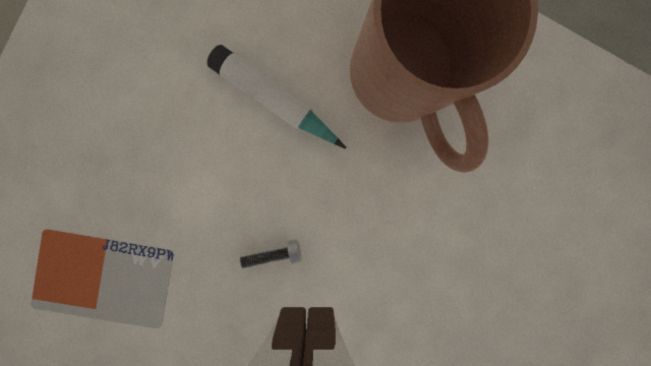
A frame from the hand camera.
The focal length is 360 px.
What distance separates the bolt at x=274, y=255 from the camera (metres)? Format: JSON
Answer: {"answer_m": 0.235}
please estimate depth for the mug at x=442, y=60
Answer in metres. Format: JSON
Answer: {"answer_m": 0.240}
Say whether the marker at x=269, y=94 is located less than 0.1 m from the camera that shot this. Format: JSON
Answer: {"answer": false}
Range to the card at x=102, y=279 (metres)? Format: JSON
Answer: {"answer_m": 0.241}
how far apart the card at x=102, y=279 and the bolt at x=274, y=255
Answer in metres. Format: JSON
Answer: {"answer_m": 0.116}
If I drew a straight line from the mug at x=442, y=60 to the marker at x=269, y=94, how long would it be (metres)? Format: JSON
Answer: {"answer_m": 0.117}
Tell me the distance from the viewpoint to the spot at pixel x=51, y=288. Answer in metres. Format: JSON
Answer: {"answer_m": 0.240}
